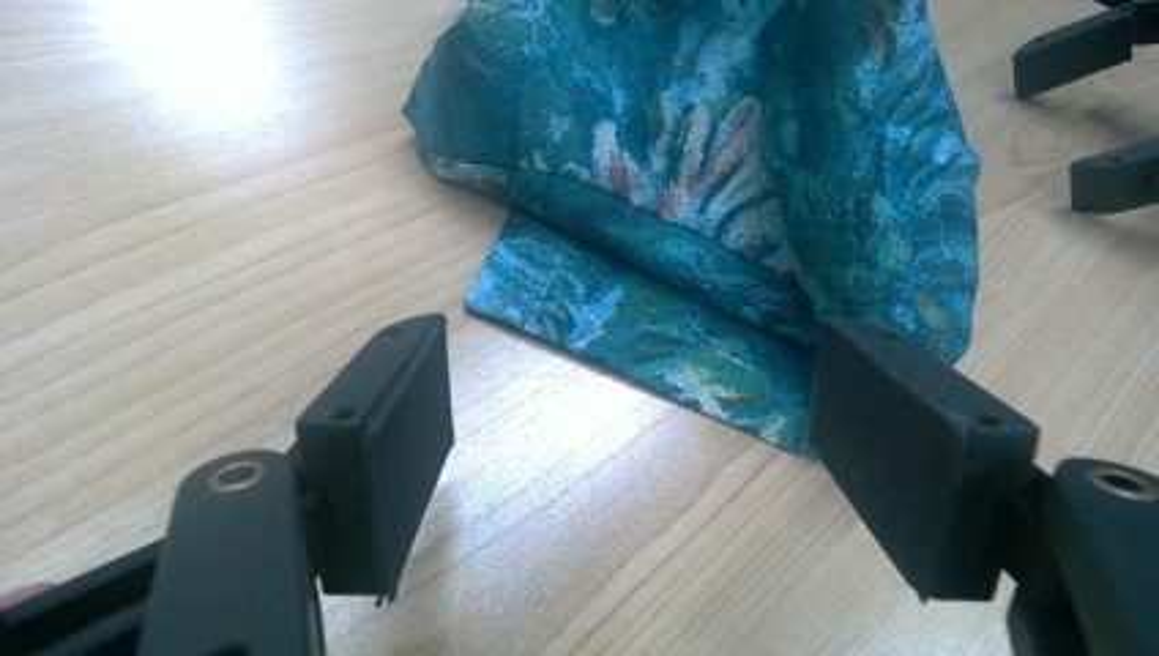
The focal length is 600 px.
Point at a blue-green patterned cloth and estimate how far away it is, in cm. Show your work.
Pixel: (723, 151)
Edge pixels: (507, 225), (974, 225)
Size in pixels = 974 - 507 = 467 px
True size ≈ 11.4 cm
Distance from the camera = focal length · true size / size in pixels = 600 · 11.4 / 467 = 14.6 cm
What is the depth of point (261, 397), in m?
0.128
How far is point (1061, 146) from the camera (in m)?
0.251
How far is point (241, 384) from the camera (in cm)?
12.8
